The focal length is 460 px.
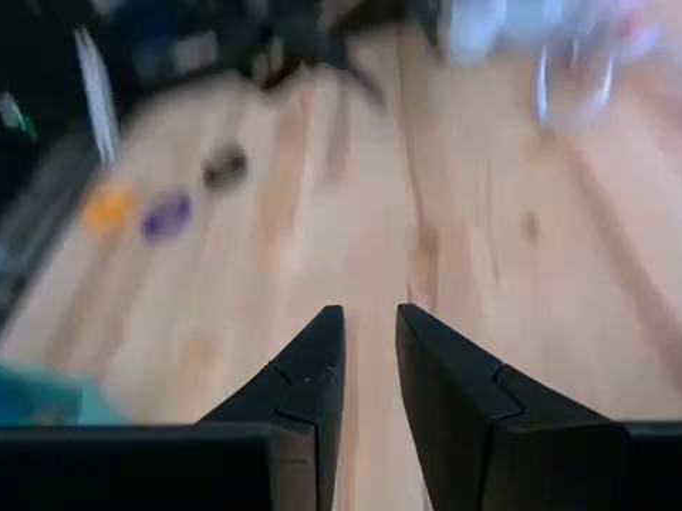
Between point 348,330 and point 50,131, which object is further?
point 50,131

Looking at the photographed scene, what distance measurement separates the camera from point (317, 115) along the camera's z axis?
1.586 feet

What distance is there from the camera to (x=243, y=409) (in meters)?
0.062

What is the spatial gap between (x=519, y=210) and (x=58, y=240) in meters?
0.446

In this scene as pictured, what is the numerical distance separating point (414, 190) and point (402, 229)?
1.59 inches

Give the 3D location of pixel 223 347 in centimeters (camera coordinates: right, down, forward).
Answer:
(-8.0, 6.2, 31.7)

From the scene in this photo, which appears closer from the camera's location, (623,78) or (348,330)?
(348,330)

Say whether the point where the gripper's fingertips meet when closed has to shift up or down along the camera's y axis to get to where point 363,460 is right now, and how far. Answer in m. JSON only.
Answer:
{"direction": "down", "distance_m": 0.088}

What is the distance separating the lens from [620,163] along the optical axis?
31.4 centimetres

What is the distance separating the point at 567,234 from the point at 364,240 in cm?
13.5

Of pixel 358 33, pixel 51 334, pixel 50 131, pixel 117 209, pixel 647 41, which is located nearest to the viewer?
pixel 647 41

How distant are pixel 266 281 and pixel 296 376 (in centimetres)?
27.8

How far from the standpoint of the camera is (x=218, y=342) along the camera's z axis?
321 mm

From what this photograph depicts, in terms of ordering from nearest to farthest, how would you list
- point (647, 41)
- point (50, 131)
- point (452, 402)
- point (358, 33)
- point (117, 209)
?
point (452, 402) → point (647, 41) → point (117, 209) → point (358, 33) → point (50, 131)

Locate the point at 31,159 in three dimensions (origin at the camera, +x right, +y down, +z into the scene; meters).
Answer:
(-0.434, -0.135, 0.639)

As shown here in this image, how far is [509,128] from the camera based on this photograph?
14.67 inches

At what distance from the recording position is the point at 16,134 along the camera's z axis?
67.6cm

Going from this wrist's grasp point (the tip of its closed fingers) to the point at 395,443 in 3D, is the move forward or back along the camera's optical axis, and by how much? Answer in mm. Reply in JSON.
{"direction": "forward", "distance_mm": 131}

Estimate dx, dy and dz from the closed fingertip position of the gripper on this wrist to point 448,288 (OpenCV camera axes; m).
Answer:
(0.058, 0.004, 0.183)

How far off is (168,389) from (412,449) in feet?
0.550

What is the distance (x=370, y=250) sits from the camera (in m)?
0.334

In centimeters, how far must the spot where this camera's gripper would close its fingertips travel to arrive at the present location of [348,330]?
18.8

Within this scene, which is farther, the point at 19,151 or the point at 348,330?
the point at 19,151

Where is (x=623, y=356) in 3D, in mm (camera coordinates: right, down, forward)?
(141, 51, 233)

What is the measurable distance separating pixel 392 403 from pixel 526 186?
7.08 inches

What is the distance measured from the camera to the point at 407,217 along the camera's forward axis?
344 millimetres

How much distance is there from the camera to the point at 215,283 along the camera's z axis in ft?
1.183
